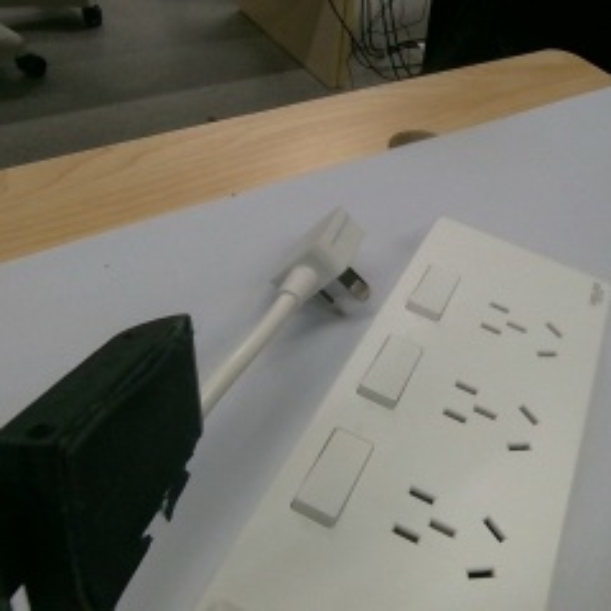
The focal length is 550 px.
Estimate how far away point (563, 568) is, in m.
0.183
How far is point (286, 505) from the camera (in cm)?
15.8
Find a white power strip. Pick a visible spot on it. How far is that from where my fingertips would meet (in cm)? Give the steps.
Where the fingertips would meet: pixel (424, 342), depth: about 11.4 cm
White power strip: pixel (408, 518), depth: about 16.2 cm
Ahead = object depth - fingertip depth = 16.2 - 11.4 = 4.8 cm
Right of the fingertips: about 0.0 cm
Down from the fingertips: about 5.5 cm
Distance = sqrt(ahead^2 + right^2 + down^2) = sqrt(4.8^2 + 0.0^2 + 5.5^2) = 7.3 cm
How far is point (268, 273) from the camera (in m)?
0.251
